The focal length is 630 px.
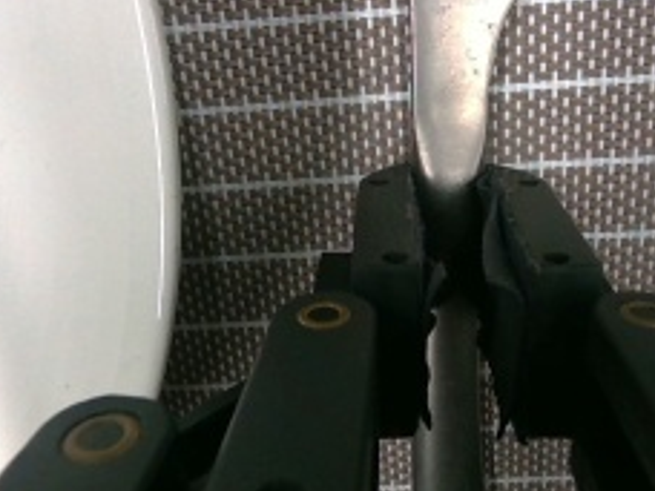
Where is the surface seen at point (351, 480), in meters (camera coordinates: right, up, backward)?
(0.002, -0.020, -0.052)

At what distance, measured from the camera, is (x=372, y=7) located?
96 millimetres

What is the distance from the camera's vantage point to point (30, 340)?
0.103m

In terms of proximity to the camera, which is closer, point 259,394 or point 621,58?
point 259,394

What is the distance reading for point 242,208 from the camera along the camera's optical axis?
0.364 ft

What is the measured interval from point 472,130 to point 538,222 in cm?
1.9

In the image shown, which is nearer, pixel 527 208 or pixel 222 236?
pixel 527 208

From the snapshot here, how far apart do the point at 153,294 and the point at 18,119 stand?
0.030 m

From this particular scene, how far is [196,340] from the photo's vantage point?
0.399 feet

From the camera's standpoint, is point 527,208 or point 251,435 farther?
point 527,208

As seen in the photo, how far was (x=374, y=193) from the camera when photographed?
9.0 cm

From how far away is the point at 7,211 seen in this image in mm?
98

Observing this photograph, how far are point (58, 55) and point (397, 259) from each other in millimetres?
47

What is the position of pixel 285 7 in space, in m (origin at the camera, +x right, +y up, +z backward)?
(-0.006, 0.037, -0.097)

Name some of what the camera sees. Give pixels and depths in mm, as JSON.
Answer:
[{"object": "woven brown placemat", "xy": [644, 116], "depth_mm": 95}, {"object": "dull metal utensil", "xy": [458, 58], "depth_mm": 88}]

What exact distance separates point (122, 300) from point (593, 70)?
0.078 meters

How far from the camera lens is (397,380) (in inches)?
3.08

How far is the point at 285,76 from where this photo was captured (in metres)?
0.101
